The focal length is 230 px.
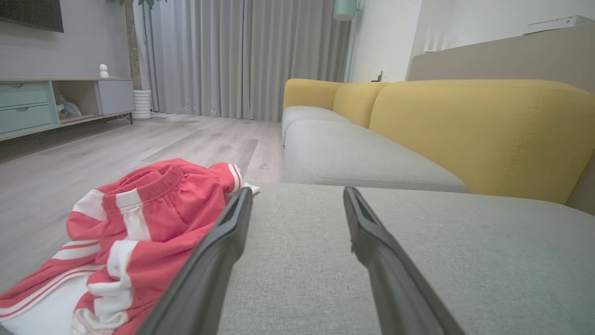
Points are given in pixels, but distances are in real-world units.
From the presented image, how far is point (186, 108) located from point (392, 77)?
304.5 centimetres

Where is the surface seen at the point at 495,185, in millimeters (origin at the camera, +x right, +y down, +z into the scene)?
(624, 25, 698)

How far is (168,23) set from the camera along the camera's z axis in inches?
124.02

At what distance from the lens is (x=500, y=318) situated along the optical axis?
0.217m

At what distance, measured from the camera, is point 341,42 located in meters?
3.419

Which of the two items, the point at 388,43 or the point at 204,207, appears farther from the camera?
the point at 388,43

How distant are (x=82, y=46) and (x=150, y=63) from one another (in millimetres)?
1202

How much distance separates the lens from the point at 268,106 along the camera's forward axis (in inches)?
144.25

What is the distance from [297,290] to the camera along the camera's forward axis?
0.232m

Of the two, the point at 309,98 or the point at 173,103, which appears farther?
the point at 173,103

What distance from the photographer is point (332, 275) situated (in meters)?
0.253

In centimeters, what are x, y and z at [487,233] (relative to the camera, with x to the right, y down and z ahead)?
(29.8, 8.9, 34.7)

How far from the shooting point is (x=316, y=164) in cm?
73.9

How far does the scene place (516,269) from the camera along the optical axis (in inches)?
10.93

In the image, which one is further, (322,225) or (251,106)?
(251,106)

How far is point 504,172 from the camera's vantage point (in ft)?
2.214

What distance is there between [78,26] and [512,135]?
3.443 metres

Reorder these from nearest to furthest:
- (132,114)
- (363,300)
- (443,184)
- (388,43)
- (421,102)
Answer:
(363,300)
(443,184)
(421,102)
(388,43)
(132,114)

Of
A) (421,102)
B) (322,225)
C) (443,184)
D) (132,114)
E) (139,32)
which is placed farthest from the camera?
(139,32)

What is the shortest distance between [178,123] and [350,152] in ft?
8.906

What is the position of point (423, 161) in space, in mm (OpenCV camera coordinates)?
(495, -64, 887)

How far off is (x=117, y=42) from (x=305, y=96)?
7.804ft

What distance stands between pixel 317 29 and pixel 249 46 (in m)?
1.047
